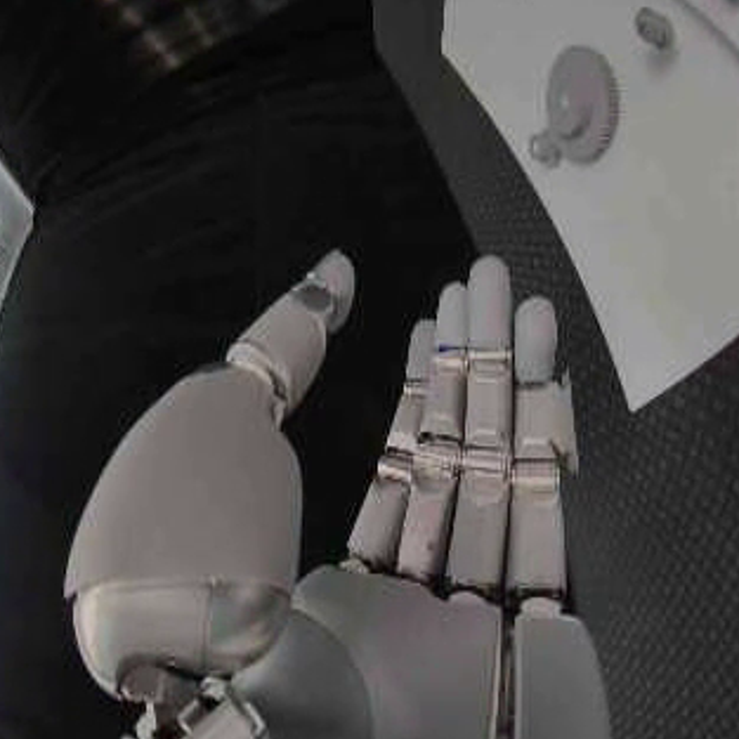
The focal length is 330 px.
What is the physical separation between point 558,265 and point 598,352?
6.4 cm

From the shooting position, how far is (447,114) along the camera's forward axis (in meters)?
0.347

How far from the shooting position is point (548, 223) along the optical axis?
22.7 centimetres

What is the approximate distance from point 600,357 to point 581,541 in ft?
0.429

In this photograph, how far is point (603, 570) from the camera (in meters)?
0.199

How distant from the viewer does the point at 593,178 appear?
166 millimetres

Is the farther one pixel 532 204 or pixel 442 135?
pixel 442 135

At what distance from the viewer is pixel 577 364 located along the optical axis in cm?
22.5

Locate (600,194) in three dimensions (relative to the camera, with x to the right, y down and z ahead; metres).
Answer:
(0.148, -0.088, 0.164)

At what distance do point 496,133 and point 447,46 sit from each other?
0.402 feet

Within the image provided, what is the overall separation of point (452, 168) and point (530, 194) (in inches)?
6.55

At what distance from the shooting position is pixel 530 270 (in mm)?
269

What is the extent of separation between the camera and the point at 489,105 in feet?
0.840

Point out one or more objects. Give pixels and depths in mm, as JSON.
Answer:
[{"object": "gear", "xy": [581, 107], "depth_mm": 143}]

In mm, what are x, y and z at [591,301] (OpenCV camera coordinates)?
(156, -39, 195)

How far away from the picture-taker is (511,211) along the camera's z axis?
0.277 m
